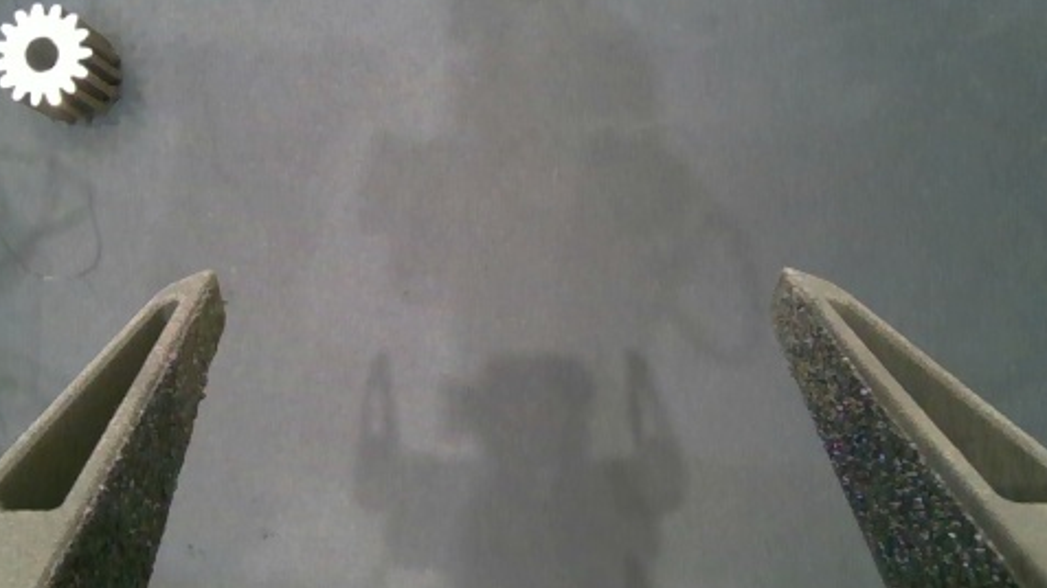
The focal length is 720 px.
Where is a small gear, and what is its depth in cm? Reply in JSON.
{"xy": [58, 60], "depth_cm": 29.8}
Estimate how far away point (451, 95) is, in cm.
30.0
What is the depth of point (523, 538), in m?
0.29
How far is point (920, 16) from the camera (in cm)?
28.5
